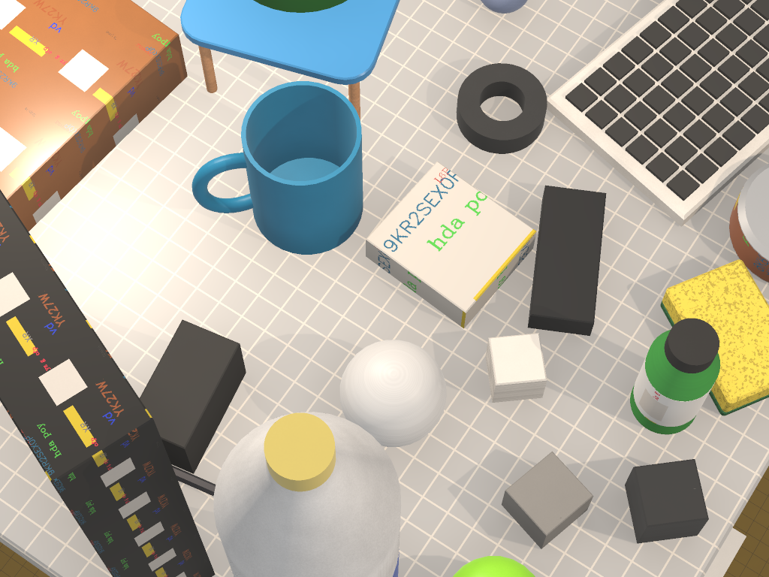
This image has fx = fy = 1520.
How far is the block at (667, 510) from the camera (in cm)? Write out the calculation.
True size ≈ 4.8 cm
Edge pixels: (661, 463), (671, 538)
Size in pixels = sqrt((671 - 661)^2 + (538 - 463)^2) = 76 px
Distance = focal length * true size / size in pixels = 1520 * 4.8 / 76 = 96.0 cm
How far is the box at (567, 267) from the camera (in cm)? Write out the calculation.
True size ≈ 9.9 cm
Edge pixels: (560, 331), (576, 189)
Size in pixels = sqrt((576 - 560)^2 + (331 - 189)^2) = 143 px
Distance = focal length * true size / size in pixels = 1520 * 9.9 / 143 = 105.2 cm
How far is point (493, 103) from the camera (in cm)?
107.2
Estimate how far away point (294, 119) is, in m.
1.00
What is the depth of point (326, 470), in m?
0.64
